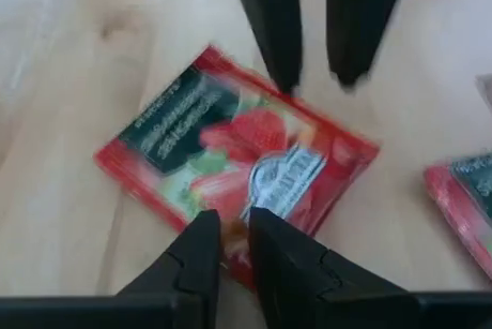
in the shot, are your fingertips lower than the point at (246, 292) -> No.
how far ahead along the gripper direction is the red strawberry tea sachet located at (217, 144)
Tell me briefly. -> Still 0.012 meters.
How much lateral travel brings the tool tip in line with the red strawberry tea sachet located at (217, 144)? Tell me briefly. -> Approximately 0.004 meters left.
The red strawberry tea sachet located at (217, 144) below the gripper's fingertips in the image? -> No.
